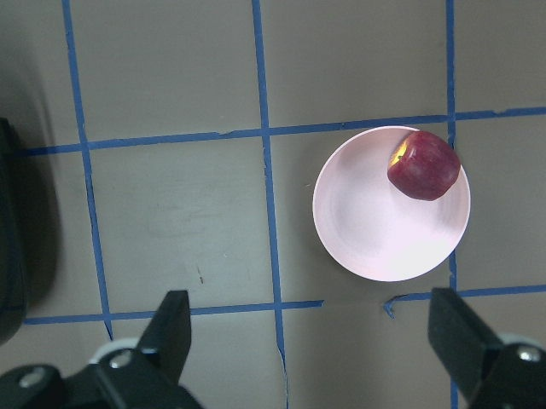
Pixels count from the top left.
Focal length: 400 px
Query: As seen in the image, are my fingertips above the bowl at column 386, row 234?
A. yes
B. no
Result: B
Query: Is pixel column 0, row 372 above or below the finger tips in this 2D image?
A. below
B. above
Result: A
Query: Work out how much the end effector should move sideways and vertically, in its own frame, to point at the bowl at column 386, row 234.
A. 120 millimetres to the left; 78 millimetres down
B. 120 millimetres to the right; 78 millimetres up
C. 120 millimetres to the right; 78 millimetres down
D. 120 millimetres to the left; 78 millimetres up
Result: C
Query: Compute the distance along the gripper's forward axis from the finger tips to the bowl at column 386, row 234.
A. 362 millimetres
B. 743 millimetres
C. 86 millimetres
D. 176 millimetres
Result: A
